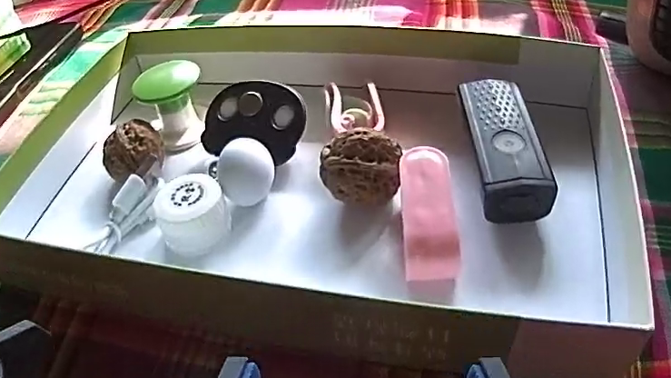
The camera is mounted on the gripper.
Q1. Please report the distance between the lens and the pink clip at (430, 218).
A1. Approx. 17.9 cm

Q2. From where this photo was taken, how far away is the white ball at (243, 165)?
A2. Approx. 20.6 cm

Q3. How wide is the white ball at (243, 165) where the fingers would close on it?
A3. Approx. 2.2 cm

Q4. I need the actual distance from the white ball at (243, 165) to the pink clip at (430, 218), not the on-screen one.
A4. Approx. 7.5 cm

